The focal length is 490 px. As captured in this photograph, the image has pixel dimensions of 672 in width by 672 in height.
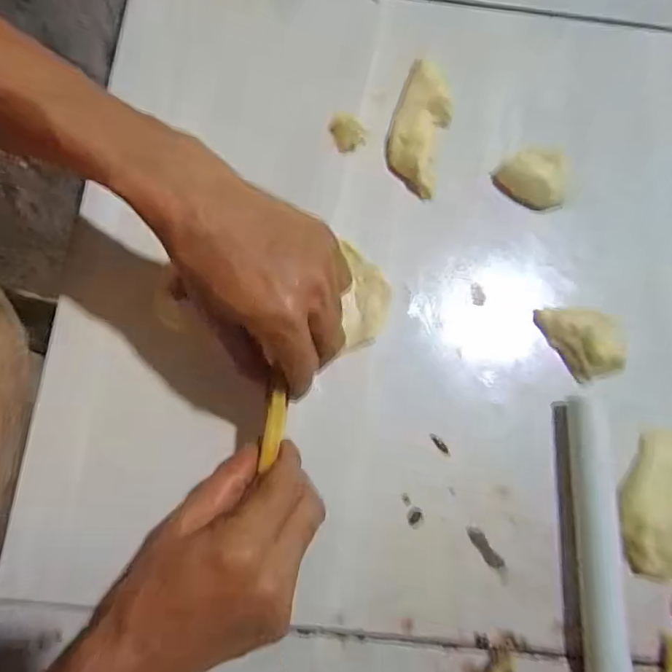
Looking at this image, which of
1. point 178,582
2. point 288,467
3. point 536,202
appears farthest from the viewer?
point 536,202

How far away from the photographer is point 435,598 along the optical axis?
12.76 inches

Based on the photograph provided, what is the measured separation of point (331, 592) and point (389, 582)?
0.039m

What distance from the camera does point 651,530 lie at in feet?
1.065

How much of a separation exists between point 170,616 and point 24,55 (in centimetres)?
28.0

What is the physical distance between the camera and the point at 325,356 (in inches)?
10.95

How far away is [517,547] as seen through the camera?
333 mm

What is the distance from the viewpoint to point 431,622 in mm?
321

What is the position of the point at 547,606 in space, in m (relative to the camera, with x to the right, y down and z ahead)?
(0.139, 0.178, 0.324)

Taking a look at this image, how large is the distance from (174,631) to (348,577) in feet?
0.424

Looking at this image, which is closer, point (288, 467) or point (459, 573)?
point (288, 467)

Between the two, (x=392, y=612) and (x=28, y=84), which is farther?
(x=392, y=612)

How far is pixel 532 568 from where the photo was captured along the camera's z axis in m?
0.330

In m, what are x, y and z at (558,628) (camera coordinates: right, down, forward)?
(0.145, 0.191, 0.321)

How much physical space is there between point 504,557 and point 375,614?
0.307 feet

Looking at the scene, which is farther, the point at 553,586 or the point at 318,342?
the point at 553,586

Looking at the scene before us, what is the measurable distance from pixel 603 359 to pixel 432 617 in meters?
0.210

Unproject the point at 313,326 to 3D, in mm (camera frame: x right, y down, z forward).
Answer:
(-12, -5, 257)

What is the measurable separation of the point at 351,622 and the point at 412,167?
0.322 metres

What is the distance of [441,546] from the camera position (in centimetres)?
33.5

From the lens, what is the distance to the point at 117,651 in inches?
9.09

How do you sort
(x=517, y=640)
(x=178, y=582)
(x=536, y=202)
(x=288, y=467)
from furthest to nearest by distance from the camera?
(x=536, y=202), (x=517, y=640), (x=288, y=467), (x=178, y=582)

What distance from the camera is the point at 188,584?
23.1 centimetres
